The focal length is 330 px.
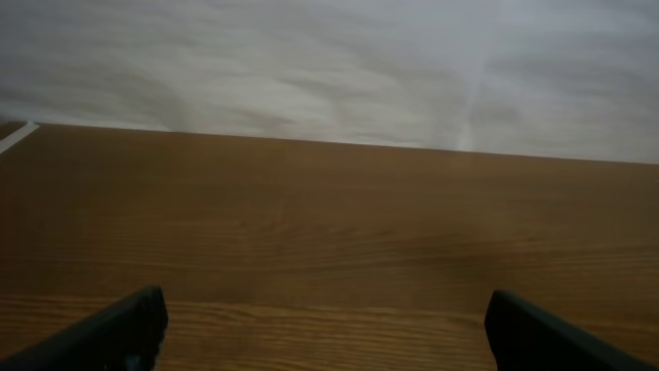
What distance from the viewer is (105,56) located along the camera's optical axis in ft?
1.84

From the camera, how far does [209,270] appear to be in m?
0.34

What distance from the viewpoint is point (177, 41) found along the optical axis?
1.804ft

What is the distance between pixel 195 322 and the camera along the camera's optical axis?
284mm

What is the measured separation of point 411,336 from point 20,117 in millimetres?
759

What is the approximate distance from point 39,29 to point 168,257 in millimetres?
484

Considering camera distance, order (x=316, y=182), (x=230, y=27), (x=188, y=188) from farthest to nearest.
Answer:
(x=230, y=27)
(x=316, y=182)
(x=188, y=188)

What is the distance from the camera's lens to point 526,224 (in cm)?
44.4

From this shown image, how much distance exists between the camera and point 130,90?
23.17 inches

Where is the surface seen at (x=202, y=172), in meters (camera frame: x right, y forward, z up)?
(-0.181, 0.503, 0.021)

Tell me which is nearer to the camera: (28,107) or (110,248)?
(110,248)

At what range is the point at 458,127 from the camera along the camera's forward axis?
621 mm

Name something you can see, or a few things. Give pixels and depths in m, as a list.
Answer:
- pale wall (330, 62): 0.567 m

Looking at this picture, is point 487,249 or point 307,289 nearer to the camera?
point 307,289

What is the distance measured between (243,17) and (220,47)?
6.3 centimetres

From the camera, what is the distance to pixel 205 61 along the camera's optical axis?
566 millimetres

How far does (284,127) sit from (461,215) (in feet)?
1.14

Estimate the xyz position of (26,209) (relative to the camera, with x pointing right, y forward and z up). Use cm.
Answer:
(-35.6, 39.8, -2.8)
